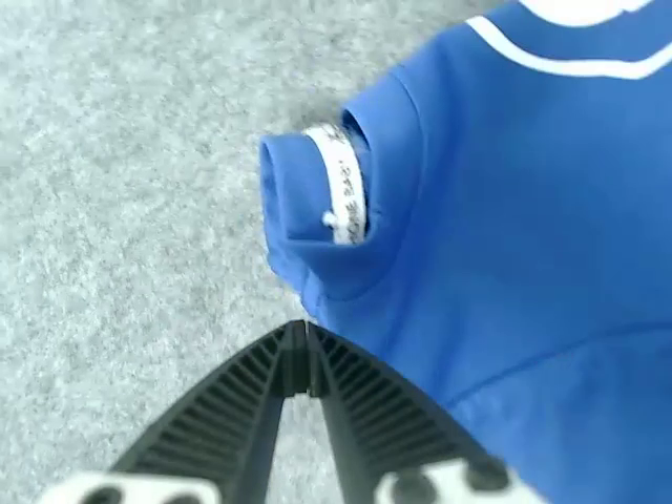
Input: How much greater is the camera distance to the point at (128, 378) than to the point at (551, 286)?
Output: 5.3 centimetres
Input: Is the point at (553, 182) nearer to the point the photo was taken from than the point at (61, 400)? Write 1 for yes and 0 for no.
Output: 1
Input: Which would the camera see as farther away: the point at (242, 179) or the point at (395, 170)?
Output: The point at (242, 179)
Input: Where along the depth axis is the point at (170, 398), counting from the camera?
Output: 20.2 centimetres
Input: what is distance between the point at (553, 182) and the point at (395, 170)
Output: 5.3 centimetres
